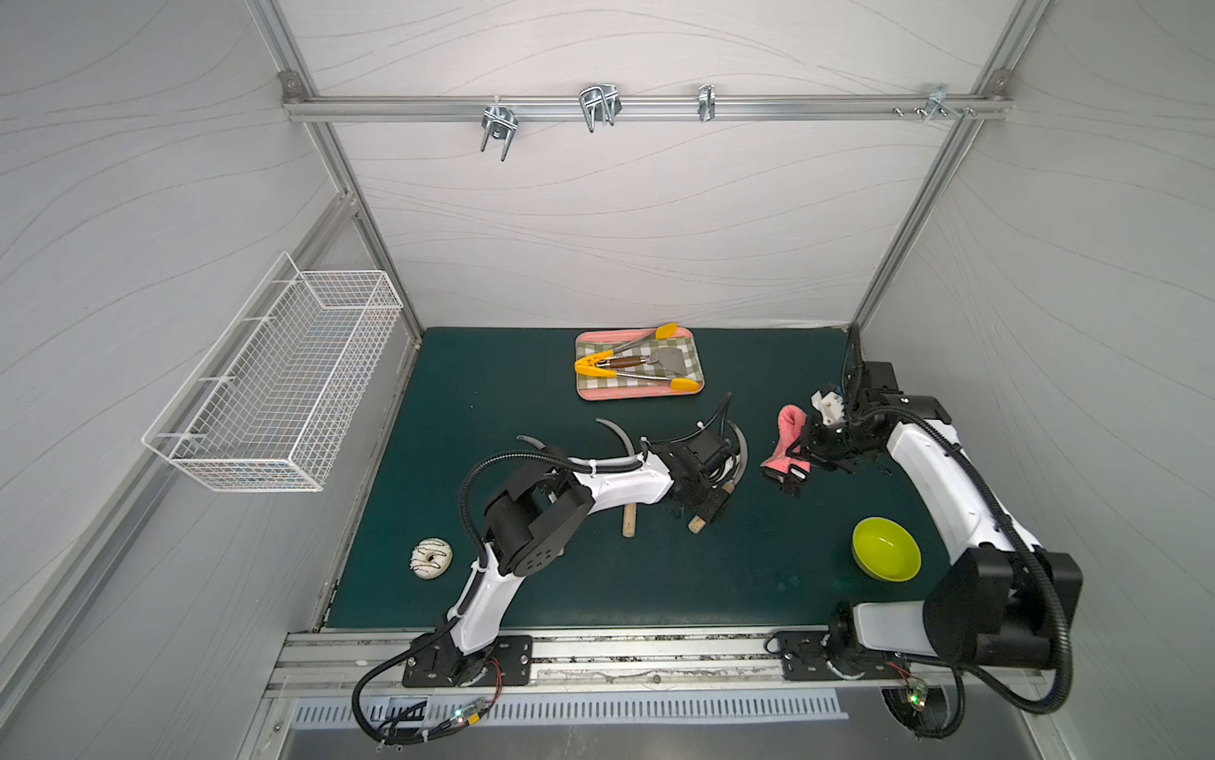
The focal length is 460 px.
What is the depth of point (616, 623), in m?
0.789
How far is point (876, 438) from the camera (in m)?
0.610
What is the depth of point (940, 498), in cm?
50.3
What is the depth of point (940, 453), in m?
0.525
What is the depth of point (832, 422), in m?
0.757
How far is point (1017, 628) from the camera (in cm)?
43.1
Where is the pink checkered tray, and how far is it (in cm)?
(626, 362), 113.4 cm
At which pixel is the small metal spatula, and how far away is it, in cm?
(672, 359), 116.7 cm
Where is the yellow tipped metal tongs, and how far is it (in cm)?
(586, 365), 111.6 cm
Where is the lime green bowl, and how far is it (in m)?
(886, 550), 0.866 m
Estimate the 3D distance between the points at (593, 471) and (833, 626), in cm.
45.5
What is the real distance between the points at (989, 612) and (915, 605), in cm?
12.8
